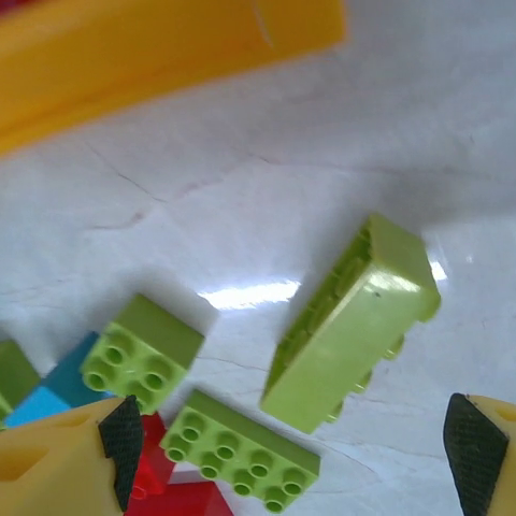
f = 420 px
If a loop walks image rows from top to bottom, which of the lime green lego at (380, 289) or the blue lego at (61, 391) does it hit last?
the blue lego
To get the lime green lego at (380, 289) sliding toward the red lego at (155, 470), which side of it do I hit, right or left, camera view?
right
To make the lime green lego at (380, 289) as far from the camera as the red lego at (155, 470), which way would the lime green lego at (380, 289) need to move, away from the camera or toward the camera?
away from the camera
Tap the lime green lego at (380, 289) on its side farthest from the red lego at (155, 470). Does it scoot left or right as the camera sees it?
left
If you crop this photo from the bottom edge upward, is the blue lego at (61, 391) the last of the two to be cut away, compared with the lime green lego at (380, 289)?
no
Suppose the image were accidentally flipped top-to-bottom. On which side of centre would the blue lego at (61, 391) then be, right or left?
left
